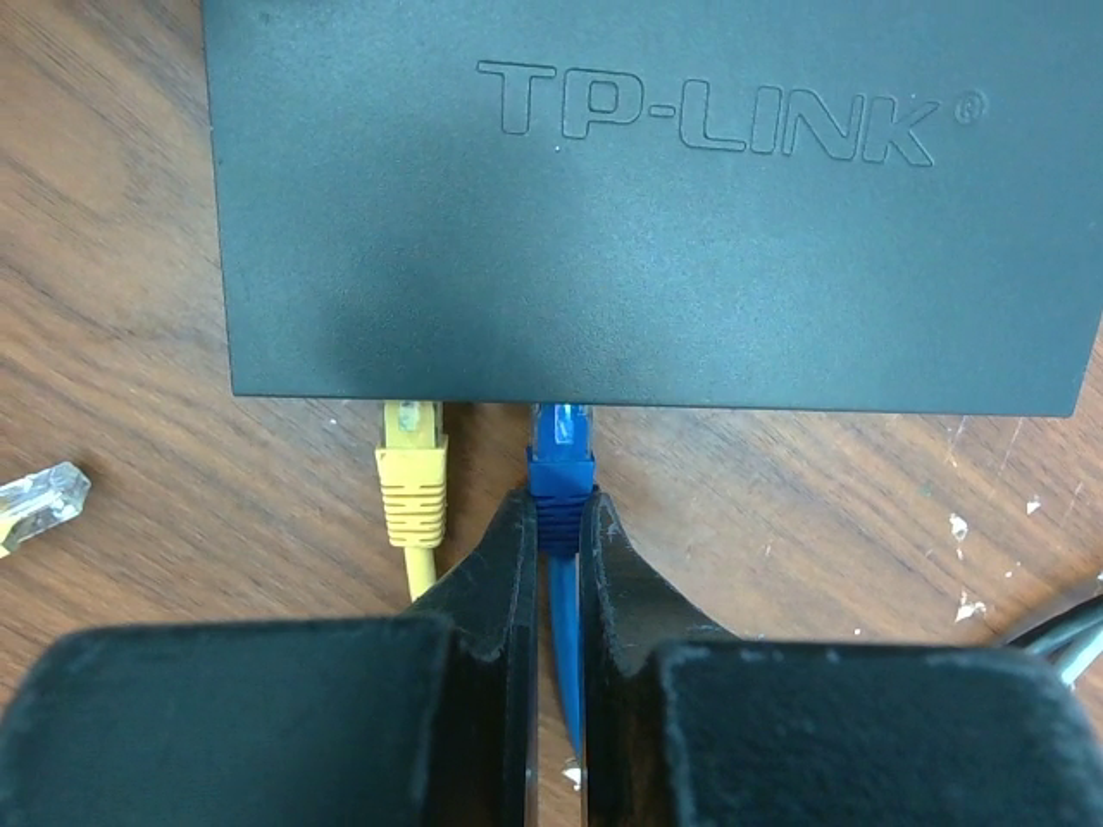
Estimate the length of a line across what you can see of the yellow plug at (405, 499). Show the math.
True size: about 1.2 cm
Edge pixels: (383, 499), (445, 501)
Size in pixels = sqrt((445 - 383)^2 + (501 - 499)^2) = 62 px
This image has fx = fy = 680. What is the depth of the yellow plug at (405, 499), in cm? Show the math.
Depth = focal length * true size / size in pixels = 680 * 1.2 / 62 = 13.2 cm
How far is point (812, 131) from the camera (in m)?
0.109
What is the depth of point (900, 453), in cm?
15.9
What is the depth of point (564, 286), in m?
0.112
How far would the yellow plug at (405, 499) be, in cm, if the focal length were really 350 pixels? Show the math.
Depth = focal length * true size / size in pixels = 350 * 1.2 / 62 = 6.8 cm
